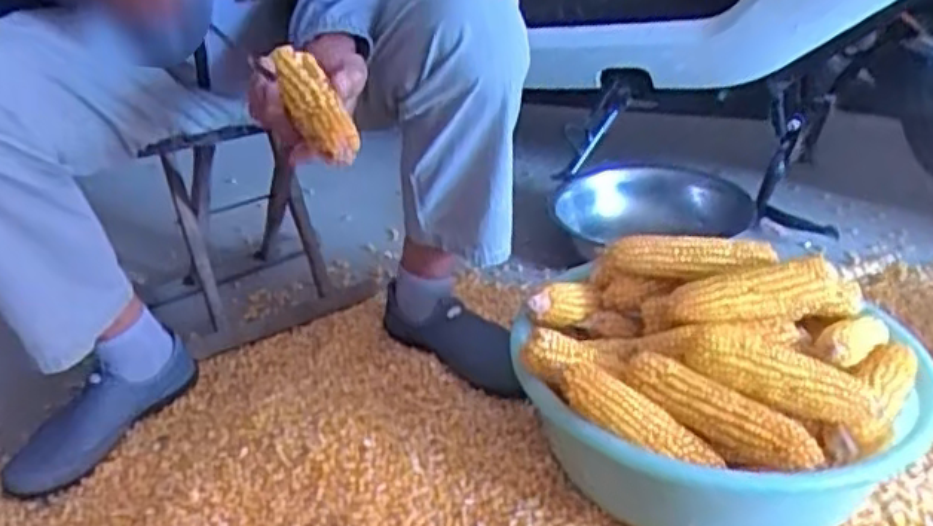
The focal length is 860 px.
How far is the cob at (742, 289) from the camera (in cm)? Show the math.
Edges: (666, 311), (839, 280)
True size ≈ 18.6 cm
Size in the image = √((839 − 666)² + (311 − 280)²) = 176 px
Depth = focal length × true size ÷ size in the image = 860 × 18.6 ÷ 176 = 90.9 cm
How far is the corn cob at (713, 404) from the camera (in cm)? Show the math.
Edges: (625, 367), (822, 466)
True size ≈ 20.7 cm
Size in the image = √((822 − 625)² + (466 − 367)²) = 220 px
Depth = focal length × true size ÷ size in the image = 860 × 20.7 ÷ 220 = 80.9 cm
